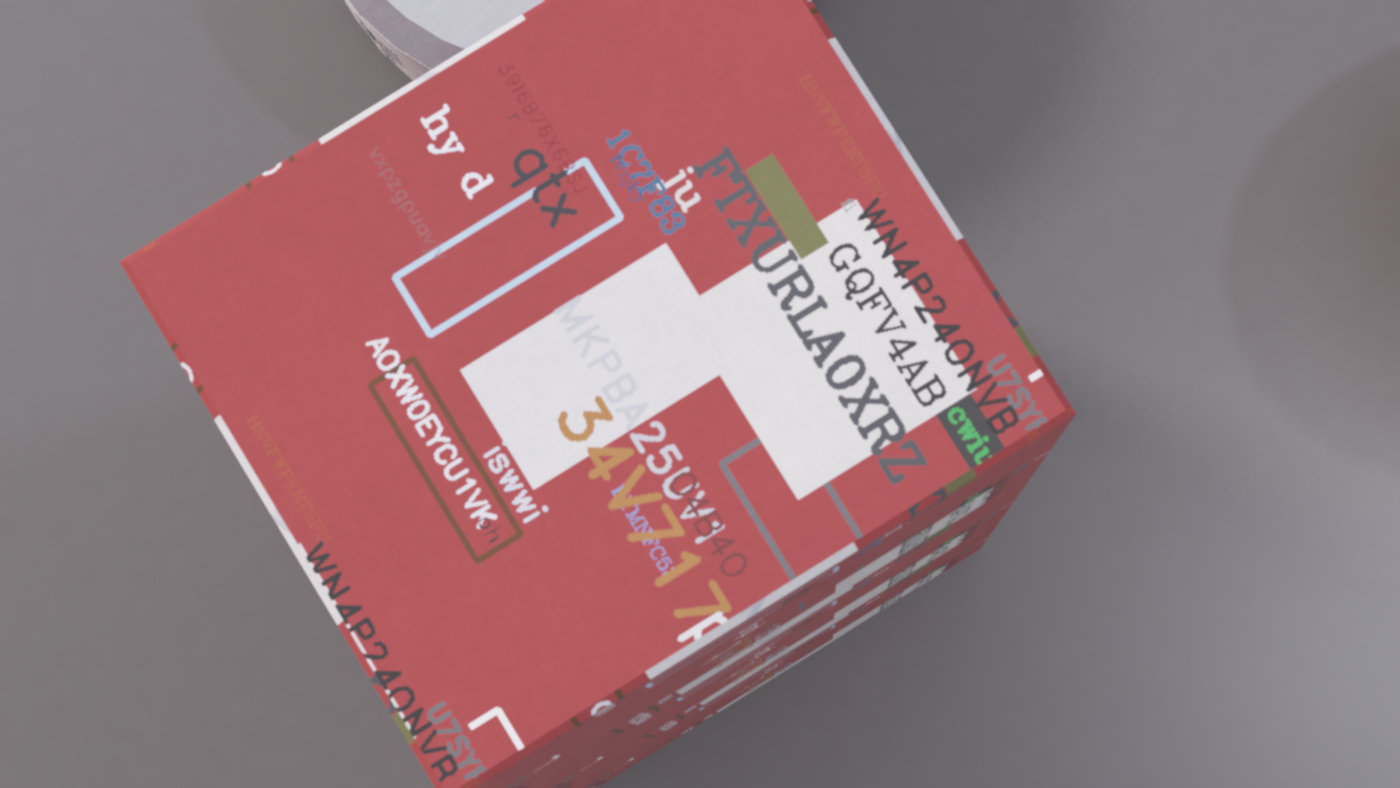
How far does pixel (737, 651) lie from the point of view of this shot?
It's roughly 0.339 metres from the lens.

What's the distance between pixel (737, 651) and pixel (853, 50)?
Roughly 0.174 metres in a straight line.

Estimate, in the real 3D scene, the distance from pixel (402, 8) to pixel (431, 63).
That's roughly 0.009 metres.

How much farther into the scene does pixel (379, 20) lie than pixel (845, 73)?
Around 0.163 metres, I think.

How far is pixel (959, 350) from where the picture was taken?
Its depth is about 0.295 metres.

